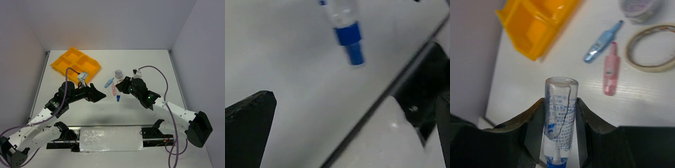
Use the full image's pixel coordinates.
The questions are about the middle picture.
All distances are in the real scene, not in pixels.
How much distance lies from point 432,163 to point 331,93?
251mm

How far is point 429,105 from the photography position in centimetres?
55.2

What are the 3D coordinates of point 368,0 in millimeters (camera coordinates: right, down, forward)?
(55, -151, 528)

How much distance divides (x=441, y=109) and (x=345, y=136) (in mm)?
312

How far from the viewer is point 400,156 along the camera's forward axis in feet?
1.613

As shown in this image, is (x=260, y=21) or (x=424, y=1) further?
(x=424, y=1)

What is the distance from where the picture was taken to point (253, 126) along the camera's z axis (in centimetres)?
13.1

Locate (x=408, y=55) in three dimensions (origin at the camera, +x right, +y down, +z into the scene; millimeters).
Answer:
(137, -54, 566)

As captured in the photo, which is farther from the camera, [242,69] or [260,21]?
[260,21]

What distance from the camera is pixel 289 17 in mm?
421

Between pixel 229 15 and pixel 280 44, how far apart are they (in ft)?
0.235

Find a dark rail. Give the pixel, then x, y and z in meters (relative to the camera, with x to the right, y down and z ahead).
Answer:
[352,134], at (0.024, 0.074, 0.451)

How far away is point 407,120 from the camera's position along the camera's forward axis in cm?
51.3

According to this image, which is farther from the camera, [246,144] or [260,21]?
[260,21]

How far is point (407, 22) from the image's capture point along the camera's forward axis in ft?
1.925

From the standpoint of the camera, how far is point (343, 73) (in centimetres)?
45.9

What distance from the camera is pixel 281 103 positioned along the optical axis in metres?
0.389

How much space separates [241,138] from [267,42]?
0.290 m
